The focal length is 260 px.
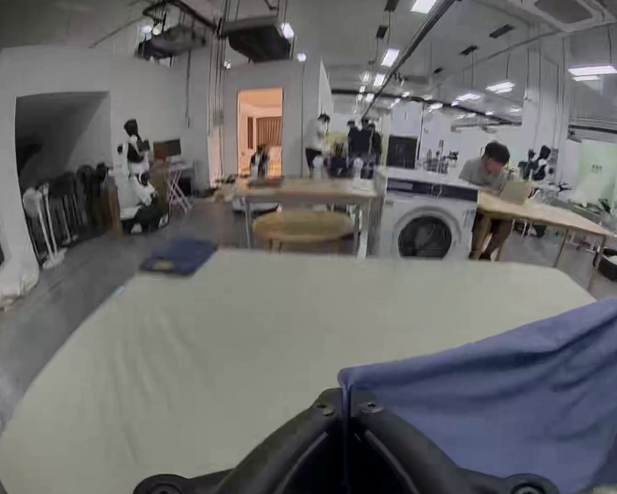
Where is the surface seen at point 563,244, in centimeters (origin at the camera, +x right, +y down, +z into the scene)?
(272.6, -12.4, 185.9)

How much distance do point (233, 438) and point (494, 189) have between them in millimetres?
2451

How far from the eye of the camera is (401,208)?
1.378 meters

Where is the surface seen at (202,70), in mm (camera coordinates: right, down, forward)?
(-2462, -3978, 4698)

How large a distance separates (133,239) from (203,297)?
3.053 m

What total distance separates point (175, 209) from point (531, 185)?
4.961m

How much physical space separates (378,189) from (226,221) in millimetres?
2567

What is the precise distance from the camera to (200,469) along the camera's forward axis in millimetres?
282

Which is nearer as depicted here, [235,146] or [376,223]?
[376,223]

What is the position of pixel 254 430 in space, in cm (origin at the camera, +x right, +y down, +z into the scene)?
(-10.3, 30.8, 36.1)

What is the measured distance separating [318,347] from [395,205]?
41.16 inches

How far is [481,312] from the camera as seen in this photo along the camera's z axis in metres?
0.647

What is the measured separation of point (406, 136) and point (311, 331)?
796.0cm

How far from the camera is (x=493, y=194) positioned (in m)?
1.794

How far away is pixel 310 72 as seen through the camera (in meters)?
5.242

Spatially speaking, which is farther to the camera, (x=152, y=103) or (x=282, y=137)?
(x=282, y=137)

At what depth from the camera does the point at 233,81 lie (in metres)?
5.357

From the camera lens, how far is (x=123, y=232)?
328.8 cm

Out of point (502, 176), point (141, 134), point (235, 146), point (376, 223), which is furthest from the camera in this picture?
point (235, 146)

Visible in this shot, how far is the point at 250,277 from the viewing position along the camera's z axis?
34.12 inches

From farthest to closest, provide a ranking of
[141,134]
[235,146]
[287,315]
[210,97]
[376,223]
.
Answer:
[235,146], [210,97], [141,134], [376,223], [287,315]

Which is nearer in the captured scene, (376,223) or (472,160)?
(376,223)

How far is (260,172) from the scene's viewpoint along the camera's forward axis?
11.270ft
